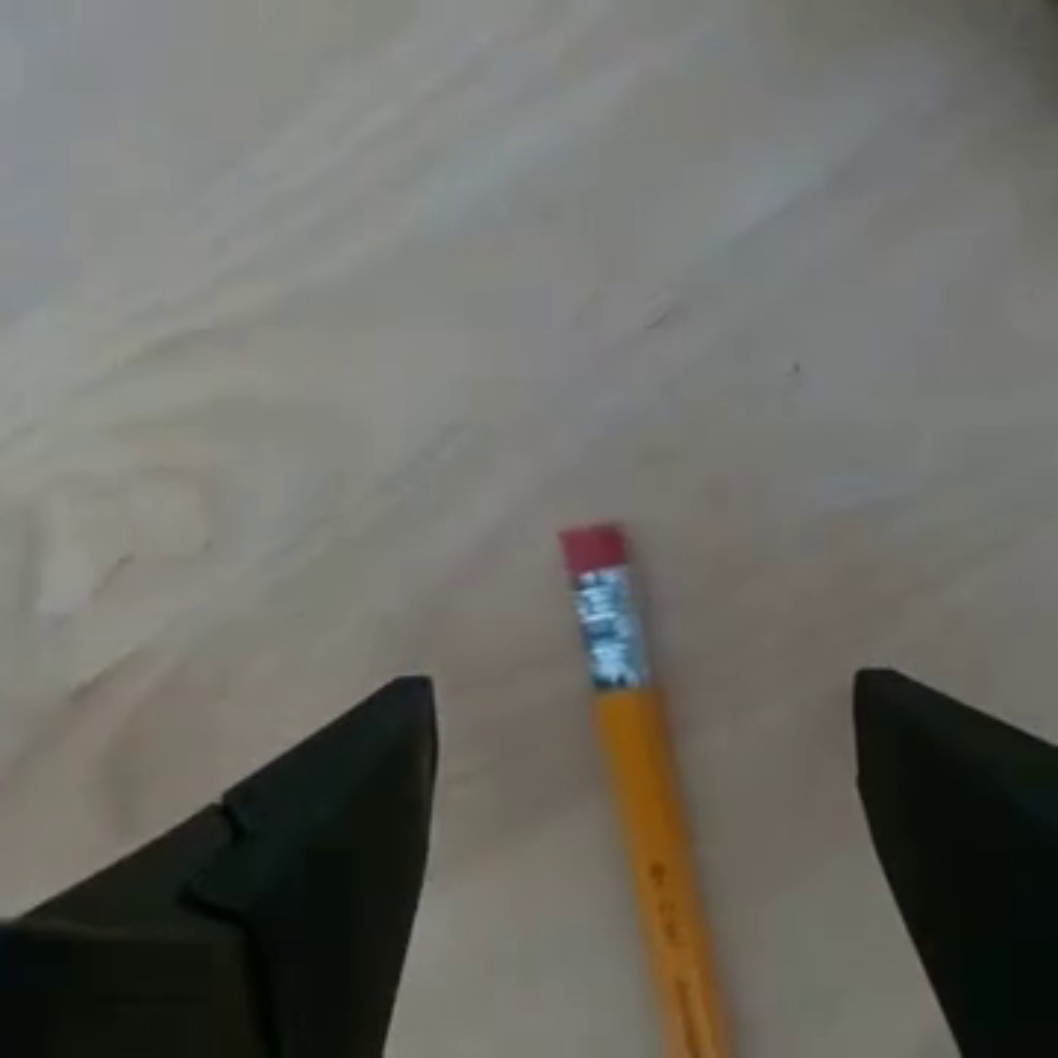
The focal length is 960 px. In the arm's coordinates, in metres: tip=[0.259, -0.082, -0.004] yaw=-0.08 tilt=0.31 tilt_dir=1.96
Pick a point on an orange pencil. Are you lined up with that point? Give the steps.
Orange pencil: at (630, 706)
Spot straight below the gripper: (638, 696)
Error right in the image ≈ -0.001 m
Error up in the image ≈ -0.001 m
Image right, in the arm's axes = (cos(yaw), sin(yaw)) = (cos(-0.08), sin(-0.08)) = (0.997, -0.080)
Image up, in the arm's axes = (-sin(yaw), cos(yaw)) = (0.080, 0.997)
Move = error right × image right + error up × image up = -0.001 × (0.997, -0.080) + (-0.001) × (0.080, 0.997) = (-0.001, -0.001) m
Goal = tip + move = (0.259, -0.082) + (-0.001, -0.001) = (0.258, -0.083) m
Distance to move = √((-0.001)² + (-0.001)²) = 0.001 m
Lined up (within 0.02 m)? 0.001 < 0.02, so yes
